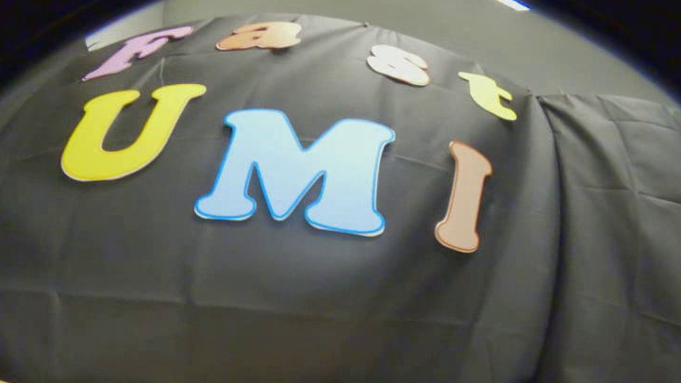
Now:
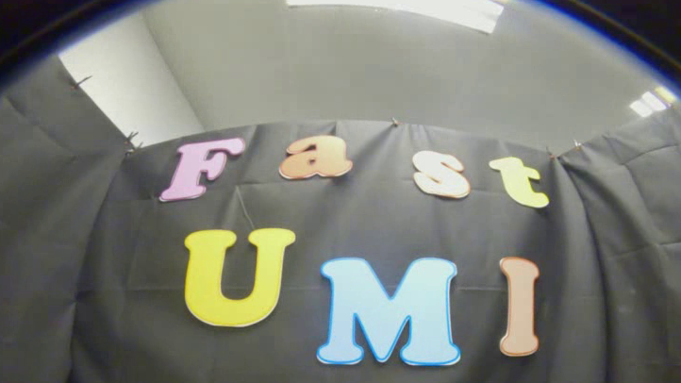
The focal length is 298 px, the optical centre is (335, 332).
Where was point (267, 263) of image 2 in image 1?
[163, 114]
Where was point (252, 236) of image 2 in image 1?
[157, 91]
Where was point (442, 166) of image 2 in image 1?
[404, 60]
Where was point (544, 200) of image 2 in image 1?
[512, 115]
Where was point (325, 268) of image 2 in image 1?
[231, 117]
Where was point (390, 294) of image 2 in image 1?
[304, 146]
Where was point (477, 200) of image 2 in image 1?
[436, 92]
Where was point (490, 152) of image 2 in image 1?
[463, 67]
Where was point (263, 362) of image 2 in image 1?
[126, 219]
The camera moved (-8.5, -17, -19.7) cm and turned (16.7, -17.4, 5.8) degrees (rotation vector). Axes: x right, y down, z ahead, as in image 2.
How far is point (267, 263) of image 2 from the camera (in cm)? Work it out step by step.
In image 1: (163, 114)
Lens distortion: too large to triangulate
Estimated depth ≈ 90.1 cm
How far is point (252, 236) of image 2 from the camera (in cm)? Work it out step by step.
In image 1: (157, 91)
Lens distortion: too large to triangulate
Estimated depth ≈ 91.3 cm
